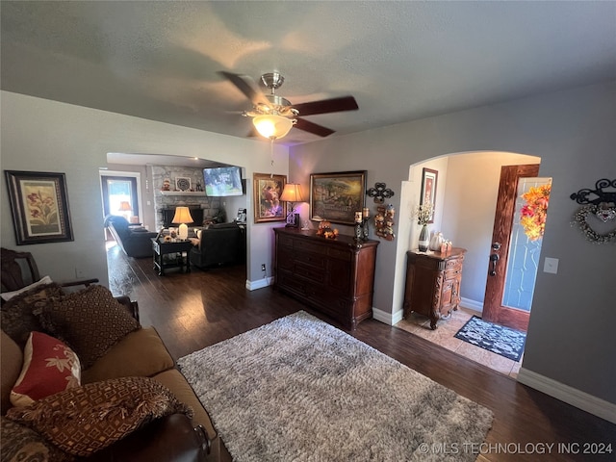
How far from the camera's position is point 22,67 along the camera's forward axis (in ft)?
5.89

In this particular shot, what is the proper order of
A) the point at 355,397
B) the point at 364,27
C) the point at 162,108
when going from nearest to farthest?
the point at 364,27 < the point at 355,397 < the point at 162,108

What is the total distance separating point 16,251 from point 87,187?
829 mm

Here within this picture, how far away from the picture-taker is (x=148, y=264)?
5.57 meters

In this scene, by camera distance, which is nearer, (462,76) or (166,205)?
(462,76)

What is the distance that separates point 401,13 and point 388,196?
2.08 meters

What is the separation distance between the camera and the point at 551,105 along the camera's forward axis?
2029mm

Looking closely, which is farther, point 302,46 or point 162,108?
point 162,108

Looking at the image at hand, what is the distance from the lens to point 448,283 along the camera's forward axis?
3166 millimetres

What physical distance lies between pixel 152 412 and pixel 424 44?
7.27 feet

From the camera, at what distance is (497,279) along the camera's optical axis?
3.29 meters

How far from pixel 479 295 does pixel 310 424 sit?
3.12 metres

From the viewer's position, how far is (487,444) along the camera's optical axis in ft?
5.52

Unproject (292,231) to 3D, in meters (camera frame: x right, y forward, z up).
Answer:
(-0.24, 3.79, -0.01)

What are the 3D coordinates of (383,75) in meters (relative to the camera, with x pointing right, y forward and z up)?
(0.54, 1.79, 1.11)

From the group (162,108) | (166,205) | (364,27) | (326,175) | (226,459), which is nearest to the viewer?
(364,27)

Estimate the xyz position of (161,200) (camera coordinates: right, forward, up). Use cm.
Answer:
(-469, 802, 97)

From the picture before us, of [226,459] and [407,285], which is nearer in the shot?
[226,459]

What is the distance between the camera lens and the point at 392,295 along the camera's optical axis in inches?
125

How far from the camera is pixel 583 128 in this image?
1916 millimetres

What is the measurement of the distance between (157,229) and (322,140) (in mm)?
7033

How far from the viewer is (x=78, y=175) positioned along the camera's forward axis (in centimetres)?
261

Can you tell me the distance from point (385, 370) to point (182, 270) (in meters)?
4.36
